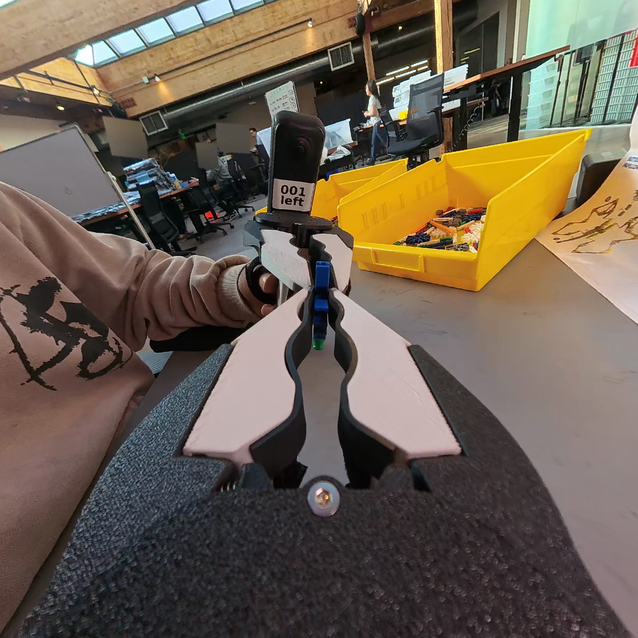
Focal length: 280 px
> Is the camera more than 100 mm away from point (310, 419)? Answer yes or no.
yes
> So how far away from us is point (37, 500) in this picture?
about 195 mm
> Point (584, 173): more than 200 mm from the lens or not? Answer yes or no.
yes
